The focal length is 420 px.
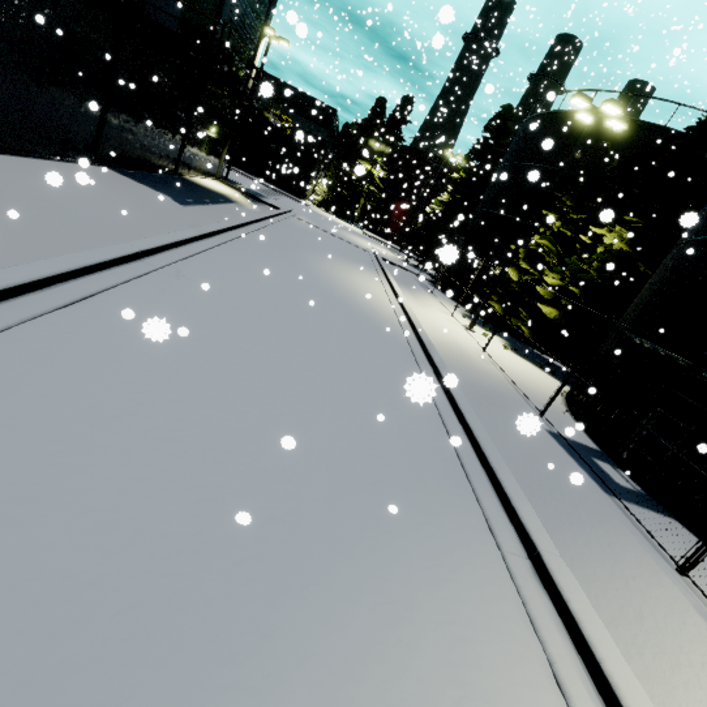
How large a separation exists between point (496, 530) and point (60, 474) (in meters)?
5.03

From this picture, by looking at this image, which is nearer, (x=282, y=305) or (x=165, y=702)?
(x=165, y=702)

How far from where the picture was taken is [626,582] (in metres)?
6.05

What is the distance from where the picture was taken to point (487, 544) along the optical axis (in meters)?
5.26

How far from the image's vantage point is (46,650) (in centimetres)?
236

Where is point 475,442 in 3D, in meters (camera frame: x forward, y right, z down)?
(7.63, 2.23, 1.65)

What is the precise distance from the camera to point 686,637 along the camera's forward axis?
5.38 metres

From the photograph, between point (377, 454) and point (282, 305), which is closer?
point (377, 454)

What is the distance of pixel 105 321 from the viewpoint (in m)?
5.99

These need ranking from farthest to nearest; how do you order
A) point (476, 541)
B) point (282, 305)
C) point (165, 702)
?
point (282, 305), point (476, 541), point (165, 702)

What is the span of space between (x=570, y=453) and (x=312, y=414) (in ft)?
22.8

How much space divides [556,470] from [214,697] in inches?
317

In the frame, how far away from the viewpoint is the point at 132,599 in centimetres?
281

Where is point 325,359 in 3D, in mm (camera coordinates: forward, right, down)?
(8570, -578, 133)

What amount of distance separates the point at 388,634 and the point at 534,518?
3.22 metres

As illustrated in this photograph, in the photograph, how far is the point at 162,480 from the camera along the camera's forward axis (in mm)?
3858

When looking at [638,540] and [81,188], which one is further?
[81,188]

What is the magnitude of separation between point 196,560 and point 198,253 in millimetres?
9702

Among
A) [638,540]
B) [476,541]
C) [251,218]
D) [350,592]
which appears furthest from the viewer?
[251,218]

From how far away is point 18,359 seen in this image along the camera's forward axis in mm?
4476

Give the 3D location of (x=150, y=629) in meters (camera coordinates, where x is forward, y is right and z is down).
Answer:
(2.69, -1.35, 1.84)

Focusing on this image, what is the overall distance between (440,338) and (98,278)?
39.1ft

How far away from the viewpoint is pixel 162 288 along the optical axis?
26.5ft
